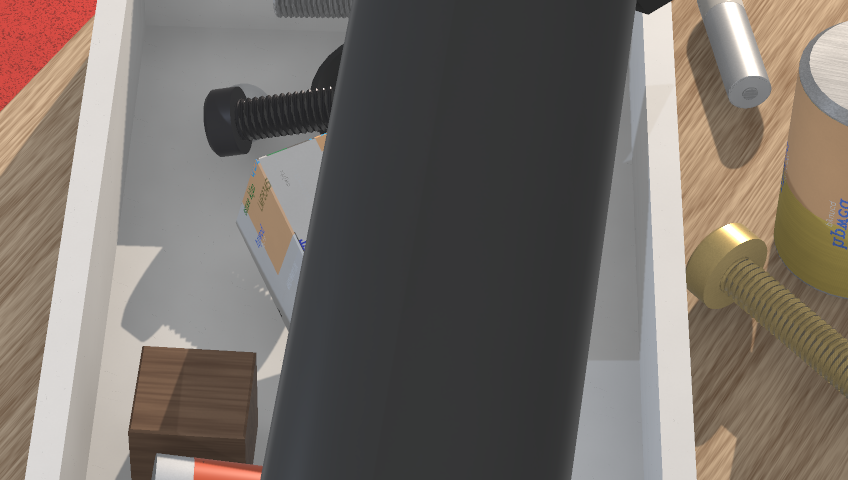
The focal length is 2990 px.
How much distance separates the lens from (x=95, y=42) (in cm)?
133.0

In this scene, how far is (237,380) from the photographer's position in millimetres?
1224

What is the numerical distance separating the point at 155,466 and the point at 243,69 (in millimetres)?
290

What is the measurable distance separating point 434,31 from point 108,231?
2.326 ft

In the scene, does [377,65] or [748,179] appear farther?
[748,179]

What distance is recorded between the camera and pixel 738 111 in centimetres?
141.9

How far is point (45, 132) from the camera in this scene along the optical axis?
139.7 cm

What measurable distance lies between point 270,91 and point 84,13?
134.0cm

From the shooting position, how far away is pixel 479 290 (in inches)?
22.89

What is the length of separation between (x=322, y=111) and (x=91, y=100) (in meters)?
0.105

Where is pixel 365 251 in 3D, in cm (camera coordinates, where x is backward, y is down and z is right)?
(-58.9, 0.2, -1.2)

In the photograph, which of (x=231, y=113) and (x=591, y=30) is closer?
(x=591, y=30)

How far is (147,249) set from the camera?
1341 mm

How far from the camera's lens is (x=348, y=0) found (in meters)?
1.375

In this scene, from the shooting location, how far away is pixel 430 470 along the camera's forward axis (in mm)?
562

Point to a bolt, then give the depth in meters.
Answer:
(262, 117), 1.343 meters

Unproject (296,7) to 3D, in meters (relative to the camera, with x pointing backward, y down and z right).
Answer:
(-1.381, -0.107, -0.059)

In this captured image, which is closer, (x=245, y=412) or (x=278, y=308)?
(x=245, y=412)
